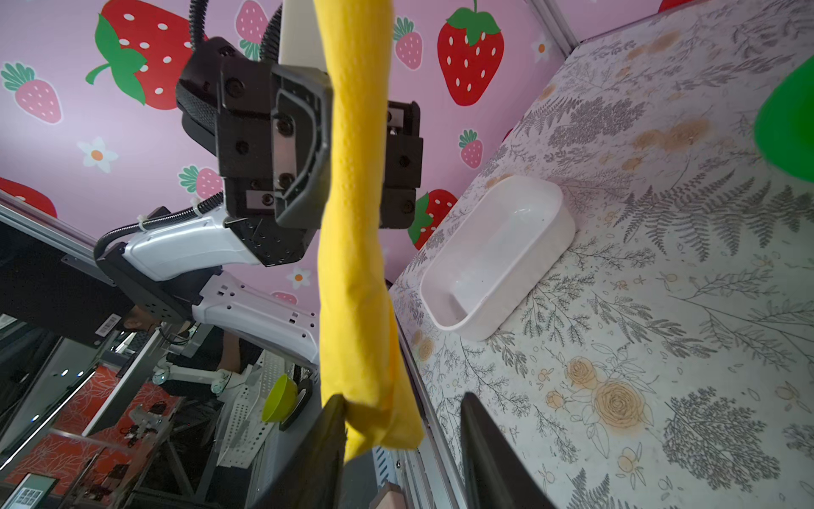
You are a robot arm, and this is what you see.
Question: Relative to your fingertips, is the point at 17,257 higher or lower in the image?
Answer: The point at 17,257 is higher in the image.

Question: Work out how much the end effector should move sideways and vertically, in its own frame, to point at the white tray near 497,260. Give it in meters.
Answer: The gripper should go 0.163m to the right and 0.144m down.

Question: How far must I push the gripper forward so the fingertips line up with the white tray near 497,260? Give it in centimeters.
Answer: Estimated 35.4cm.

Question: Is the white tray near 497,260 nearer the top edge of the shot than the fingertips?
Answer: Yes.

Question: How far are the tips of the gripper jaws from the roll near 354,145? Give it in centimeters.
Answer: Close to 7.9cm.

